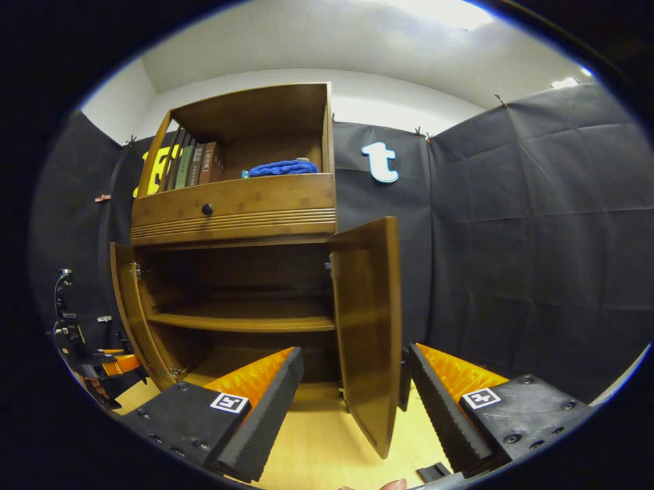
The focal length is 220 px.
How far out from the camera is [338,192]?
1.009m

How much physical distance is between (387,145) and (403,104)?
529 millimetres

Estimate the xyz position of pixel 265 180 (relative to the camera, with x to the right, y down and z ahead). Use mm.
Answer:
(-133, -155, 432)

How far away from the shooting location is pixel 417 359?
0.111m

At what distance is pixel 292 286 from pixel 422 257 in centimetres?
69.2

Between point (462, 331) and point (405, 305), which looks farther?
point (405, 305)

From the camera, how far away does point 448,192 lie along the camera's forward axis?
992mm

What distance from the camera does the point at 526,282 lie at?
55.9cm

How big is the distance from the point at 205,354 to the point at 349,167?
1.180 m

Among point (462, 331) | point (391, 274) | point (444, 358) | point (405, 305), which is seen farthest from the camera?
point (405, 305)

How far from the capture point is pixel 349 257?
29.6cm

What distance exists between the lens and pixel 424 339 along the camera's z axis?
1.056 m

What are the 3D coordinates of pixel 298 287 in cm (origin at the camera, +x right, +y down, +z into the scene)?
(-11.9, 19.4, 86.1)

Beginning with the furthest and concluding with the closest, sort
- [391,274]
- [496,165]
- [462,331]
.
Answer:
[462,331]
[496,165]
[391,274]

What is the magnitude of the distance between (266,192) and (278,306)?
41.9 cm

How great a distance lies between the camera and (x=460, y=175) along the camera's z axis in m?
0.907

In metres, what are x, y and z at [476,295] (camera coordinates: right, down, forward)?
(0.677, 0.259, 0.801)

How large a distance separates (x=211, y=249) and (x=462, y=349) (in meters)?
1.277

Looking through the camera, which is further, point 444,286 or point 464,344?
point 444,286

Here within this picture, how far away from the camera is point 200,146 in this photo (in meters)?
0.617

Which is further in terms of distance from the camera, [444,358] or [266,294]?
[266,294]

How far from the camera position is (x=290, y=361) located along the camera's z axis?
0.392ft

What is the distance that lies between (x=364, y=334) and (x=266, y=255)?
2.182 ft
